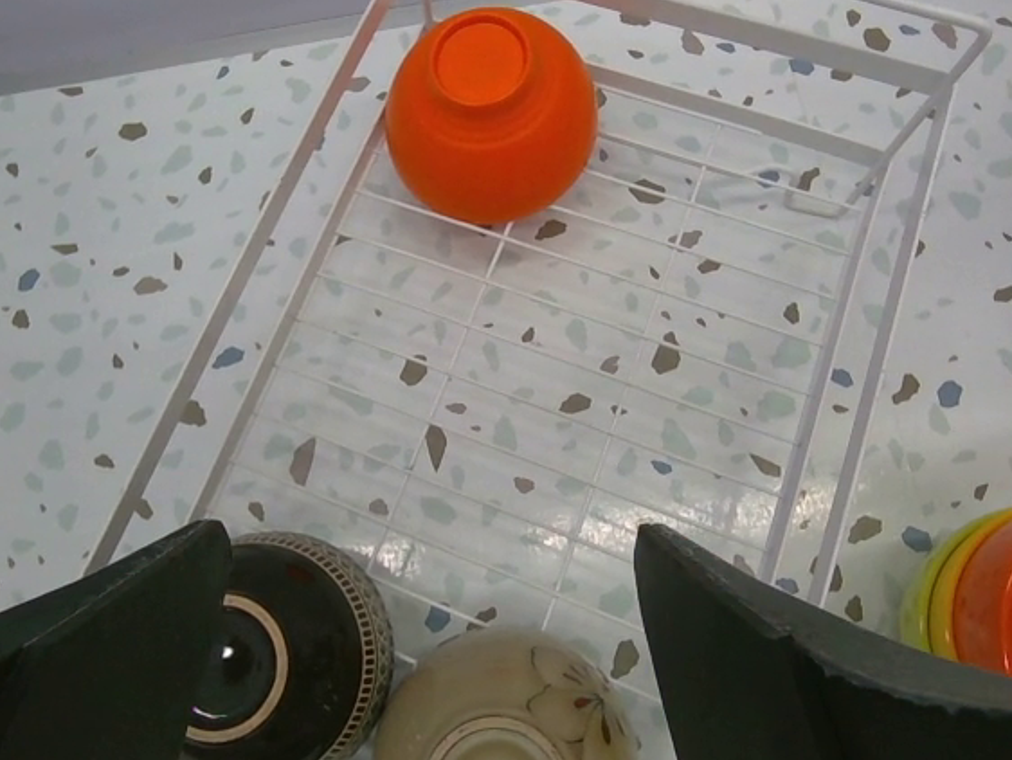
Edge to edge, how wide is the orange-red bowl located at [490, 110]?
10.2 centimeters
